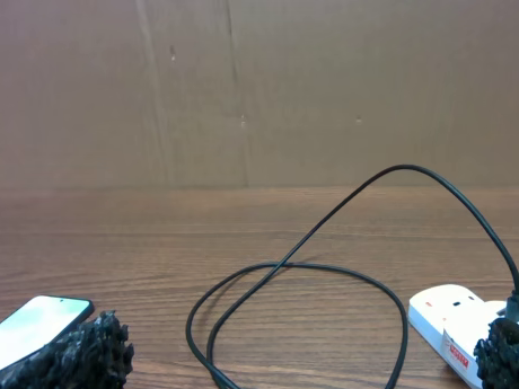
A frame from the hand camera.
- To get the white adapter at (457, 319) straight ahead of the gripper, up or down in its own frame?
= down
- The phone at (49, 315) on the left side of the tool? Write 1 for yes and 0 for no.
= 1
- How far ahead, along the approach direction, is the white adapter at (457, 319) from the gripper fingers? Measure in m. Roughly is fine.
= 0.14
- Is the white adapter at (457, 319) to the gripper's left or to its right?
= right
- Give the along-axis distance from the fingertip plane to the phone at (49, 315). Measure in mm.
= 208
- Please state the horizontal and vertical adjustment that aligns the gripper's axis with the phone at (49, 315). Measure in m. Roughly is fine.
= left 0.26; down 0.18
